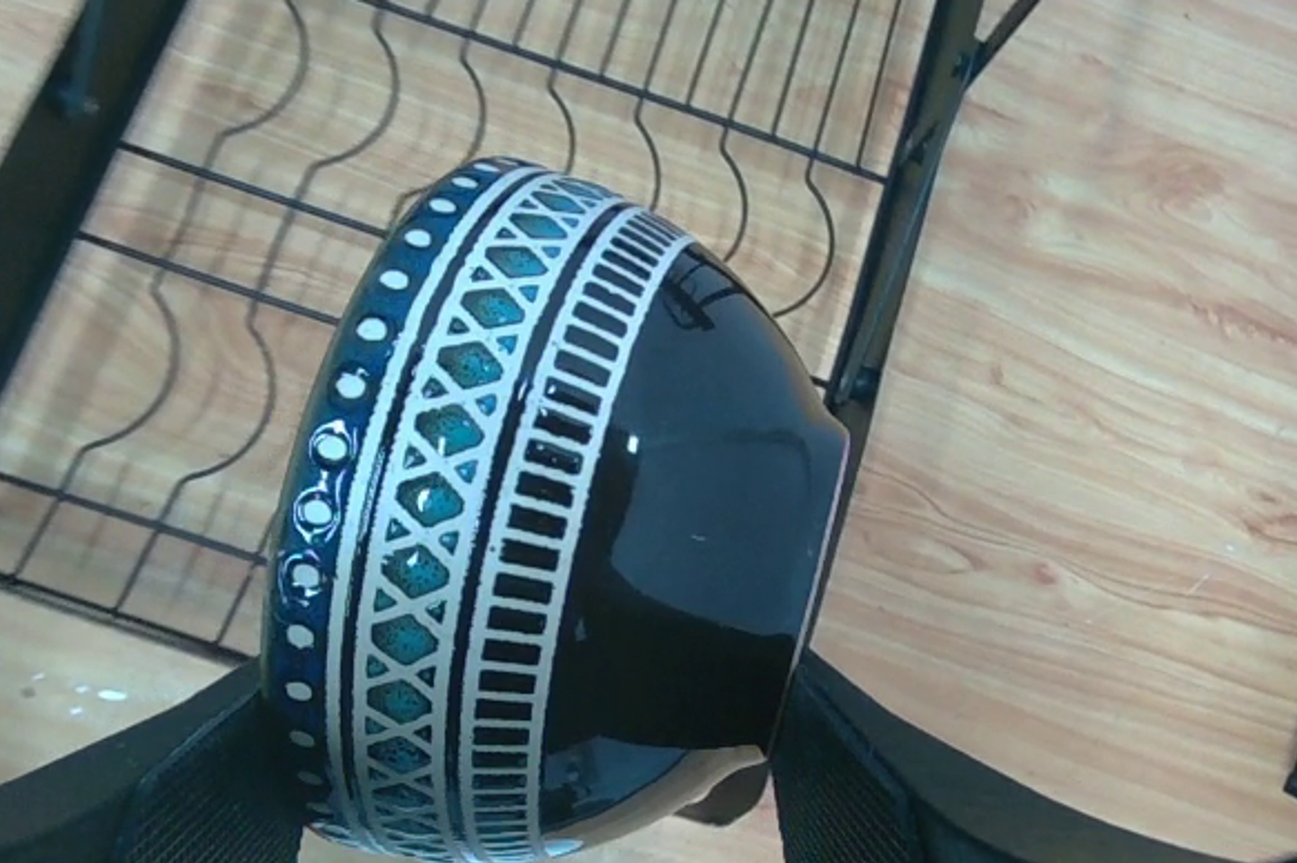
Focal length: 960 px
How wide should I open the fingers to get around the dark patterned bowl seen at [555, 521], in millimetres? Digits only. Answer: 66
what is distance of the dark patterned bowl seen at [555, 521] to the camera
Report lengths in millimetres. Digits only. Answer: 102
